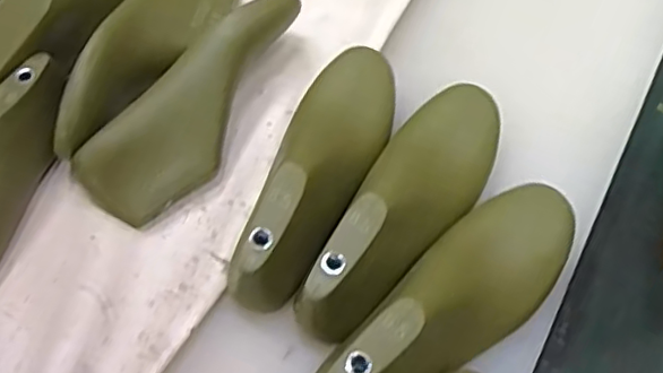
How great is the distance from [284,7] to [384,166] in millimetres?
180

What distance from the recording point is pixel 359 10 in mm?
674

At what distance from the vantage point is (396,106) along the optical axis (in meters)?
0.612

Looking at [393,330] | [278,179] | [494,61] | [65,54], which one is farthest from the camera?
[494,61]

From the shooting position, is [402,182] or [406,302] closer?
[406,302]

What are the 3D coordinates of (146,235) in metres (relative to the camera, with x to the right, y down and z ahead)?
(-0.158, 0.042, 0.570)

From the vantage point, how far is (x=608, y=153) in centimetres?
60.9

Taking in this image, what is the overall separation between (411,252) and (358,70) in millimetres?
178

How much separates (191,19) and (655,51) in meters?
0.445

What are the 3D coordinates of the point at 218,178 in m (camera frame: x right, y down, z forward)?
(-0.101, -0.008, 0.598)

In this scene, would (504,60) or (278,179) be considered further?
(504,60)

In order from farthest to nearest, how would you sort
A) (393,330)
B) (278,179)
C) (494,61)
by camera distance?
(494,61)
(278,179)
(393,330)

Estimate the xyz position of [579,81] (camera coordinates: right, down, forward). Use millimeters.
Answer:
(231, -99, 647)

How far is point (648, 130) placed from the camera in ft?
2.192

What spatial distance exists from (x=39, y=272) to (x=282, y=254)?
0.219m

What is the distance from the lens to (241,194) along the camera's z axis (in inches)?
23.04

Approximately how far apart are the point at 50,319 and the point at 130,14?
273 mm

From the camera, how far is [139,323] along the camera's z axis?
535 millimetres

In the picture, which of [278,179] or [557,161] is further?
[557,161]

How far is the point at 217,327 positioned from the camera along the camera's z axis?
530 mm

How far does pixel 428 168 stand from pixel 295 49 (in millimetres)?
195

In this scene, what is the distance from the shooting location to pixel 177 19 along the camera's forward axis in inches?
24.57

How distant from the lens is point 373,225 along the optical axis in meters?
0.479
